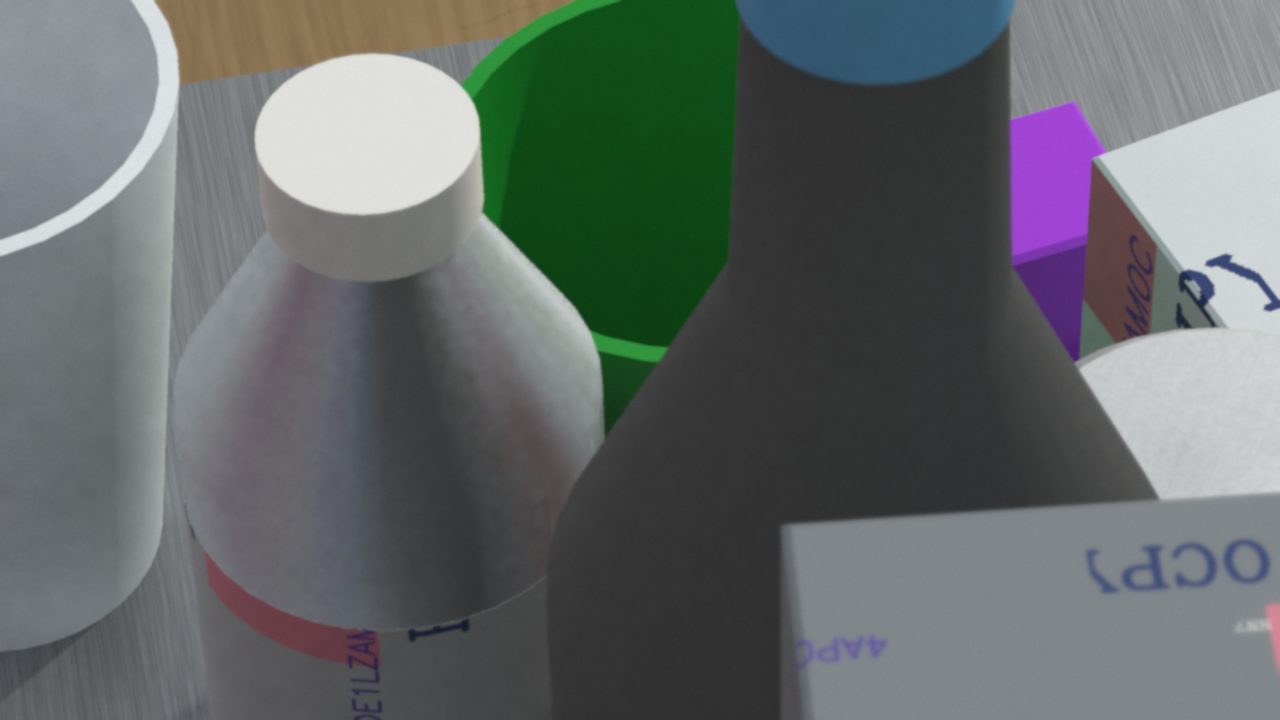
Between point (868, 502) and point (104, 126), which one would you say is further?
point (104, 126)

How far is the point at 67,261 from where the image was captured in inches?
31.63

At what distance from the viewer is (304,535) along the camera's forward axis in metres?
0.74

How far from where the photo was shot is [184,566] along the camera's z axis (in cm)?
88.8

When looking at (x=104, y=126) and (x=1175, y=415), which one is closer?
(x=1175, y=415)

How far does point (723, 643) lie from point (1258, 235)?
9.60 inches

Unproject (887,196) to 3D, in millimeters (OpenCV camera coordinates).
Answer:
(26, -17, 572)

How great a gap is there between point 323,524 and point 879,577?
0.825 ft

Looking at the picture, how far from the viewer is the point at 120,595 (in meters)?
0.88

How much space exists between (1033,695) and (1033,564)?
0.050 ft

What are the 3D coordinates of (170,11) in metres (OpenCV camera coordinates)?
(-0.196, -0.146, 2.254)

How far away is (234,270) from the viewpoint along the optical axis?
0.93 meters

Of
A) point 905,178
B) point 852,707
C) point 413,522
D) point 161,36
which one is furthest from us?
point 161,36

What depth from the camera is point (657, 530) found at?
615mm

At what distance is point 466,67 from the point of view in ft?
3.17

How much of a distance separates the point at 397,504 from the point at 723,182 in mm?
150

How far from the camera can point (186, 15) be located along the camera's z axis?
2.25m
